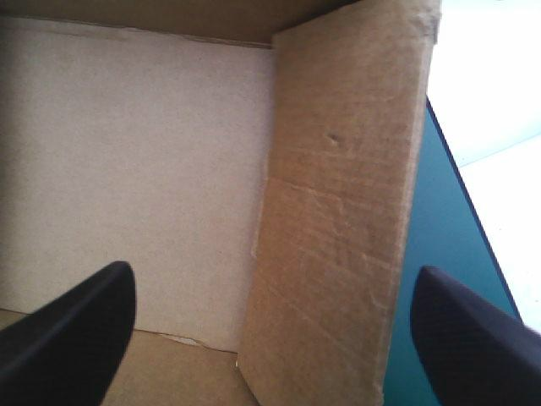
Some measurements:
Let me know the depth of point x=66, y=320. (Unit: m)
roughly 0.086 m

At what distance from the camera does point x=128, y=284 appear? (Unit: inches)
roughly 4.6 in

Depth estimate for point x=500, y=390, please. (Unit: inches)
roughly 3.1 in

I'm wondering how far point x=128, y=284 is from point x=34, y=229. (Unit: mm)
roughly 176 mm

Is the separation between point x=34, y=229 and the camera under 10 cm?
no

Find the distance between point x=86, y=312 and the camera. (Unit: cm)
roughly 9.3 cm

